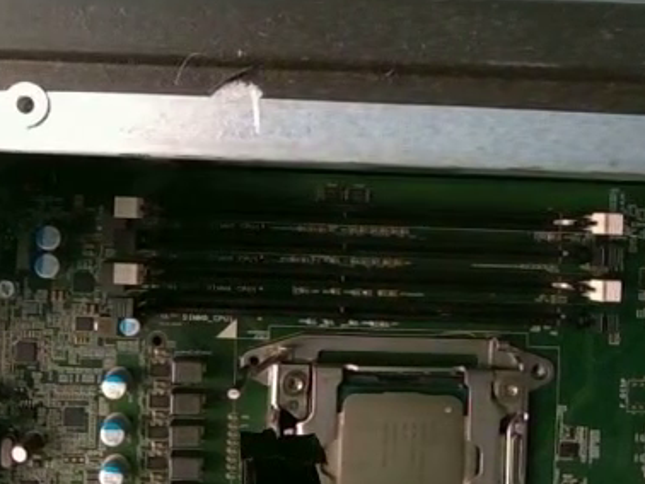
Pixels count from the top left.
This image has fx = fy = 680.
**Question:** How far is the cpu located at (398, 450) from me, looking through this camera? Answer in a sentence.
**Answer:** The z-distance from the camera to the cpu located at (398, 450) is 22.3 cm.

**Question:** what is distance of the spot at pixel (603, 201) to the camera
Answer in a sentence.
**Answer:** From where the picture was taken, the spot at pixel (603, 201) is about 23.7 cm away.

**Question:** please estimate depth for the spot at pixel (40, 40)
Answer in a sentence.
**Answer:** The spot at pixel (40, 40) appears at a camera distance of 6.7 cm.

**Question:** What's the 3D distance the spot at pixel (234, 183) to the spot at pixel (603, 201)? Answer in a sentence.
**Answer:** The distance of the spot at pixel (234, 183) from the spot at pixel (603, 201) is about 12.3 cm.

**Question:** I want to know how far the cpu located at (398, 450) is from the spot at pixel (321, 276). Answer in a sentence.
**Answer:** The distance separating the cpu located at (398, 450) and the spot at pixel (321, 276) is roughly 6.0 cm.

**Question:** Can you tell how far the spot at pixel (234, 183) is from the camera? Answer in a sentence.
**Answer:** The camera is separated from the spot at pixel (234, 183) by 22.0 cm.

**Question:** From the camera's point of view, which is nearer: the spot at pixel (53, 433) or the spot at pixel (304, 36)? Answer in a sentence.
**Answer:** Comparing the spot at pixel (53, 433) with the spot at pixel (304, 36), the nearer to the camera is the spot at pixel (304, 36).

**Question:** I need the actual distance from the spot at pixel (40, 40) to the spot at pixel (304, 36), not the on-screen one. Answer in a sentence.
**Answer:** The spot at pixel (304, 36) lies at a distance from the spot at pixel (40, 40) of about 2.8 cm.

